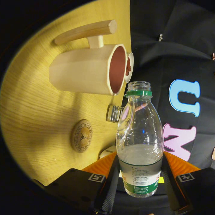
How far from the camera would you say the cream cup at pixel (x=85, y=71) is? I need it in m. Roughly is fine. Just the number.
0.10

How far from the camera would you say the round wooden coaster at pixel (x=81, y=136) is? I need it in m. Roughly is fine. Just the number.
0.24

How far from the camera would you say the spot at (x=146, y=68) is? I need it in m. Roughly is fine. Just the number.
0.72

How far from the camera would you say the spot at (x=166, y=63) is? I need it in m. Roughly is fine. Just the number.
0.68

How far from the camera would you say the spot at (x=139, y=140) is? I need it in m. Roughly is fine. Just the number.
0.09

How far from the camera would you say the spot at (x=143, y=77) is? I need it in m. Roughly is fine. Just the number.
0.70

